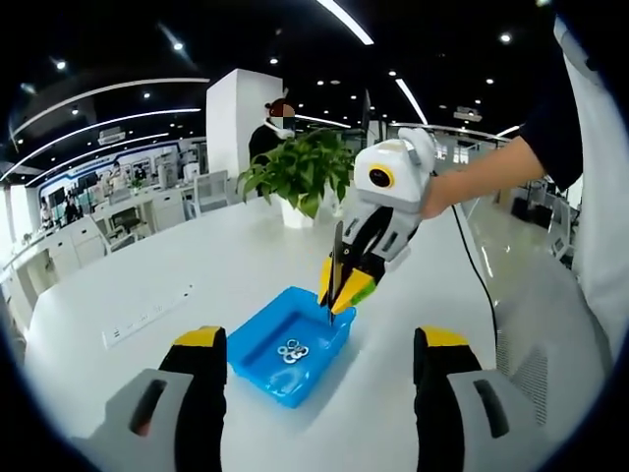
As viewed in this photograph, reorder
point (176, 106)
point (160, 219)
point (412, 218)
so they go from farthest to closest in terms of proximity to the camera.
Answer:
1. point (176, 106)
2. point (160, 219)
3. point (412, 218)

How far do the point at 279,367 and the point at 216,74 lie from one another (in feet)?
13.521

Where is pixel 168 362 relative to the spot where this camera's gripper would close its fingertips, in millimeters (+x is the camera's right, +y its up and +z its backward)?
(-68, 5, 57)

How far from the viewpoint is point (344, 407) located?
184mm

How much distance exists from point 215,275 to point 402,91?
4969mm

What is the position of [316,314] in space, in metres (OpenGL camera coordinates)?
(-0.003, -0.126, -0.324)

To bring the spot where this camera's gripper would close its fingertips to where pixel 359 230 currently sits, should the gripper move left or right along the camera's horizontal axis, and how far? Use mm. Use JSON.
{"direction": "right", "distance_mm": 40}

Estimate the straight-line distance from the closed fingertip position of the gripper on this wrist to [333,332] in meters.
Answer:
0.209

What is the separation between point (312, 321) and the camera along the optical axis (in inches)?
12.95

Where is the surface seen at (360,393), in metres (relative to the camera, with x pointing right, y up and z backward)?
(0.052, -0.195, -0.201)

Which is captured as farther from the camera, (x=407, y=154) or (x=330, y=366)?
(x=330, y=366)

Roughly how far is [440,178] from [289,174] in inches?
18.13

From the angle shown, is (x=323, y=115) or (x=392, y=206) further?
(x=323, y=115)

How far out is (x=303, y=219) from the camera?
721mm

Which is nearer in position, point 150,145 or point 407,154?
point 407,154

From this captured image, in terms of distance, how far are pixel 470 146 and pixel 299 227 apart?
5.763 meters

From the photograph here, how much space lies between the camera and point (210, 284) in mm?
422

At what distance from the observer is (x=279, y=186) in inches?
23.40

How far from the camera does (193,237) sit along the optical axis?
689 mm

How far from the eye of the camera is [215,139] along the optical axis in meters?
2.967

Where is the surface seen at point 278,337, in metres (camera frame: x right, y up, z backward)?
(-0.063, -0.158, -0.294)

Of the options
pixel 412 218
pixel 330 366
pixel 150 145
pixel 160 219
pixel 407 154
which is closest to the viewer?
pixel 407 154

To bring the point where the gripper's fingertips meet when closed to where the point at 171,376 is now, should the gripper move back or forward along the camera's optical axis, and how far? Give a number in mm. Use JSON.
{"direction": "back", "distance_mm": 64}

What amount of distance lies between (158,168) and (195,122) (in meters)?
2.921

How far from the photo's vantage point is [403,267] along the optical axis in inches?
18.53

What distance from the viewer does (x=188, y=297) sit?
37.2cm

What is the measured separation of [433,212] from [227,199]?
260.1 centimetres
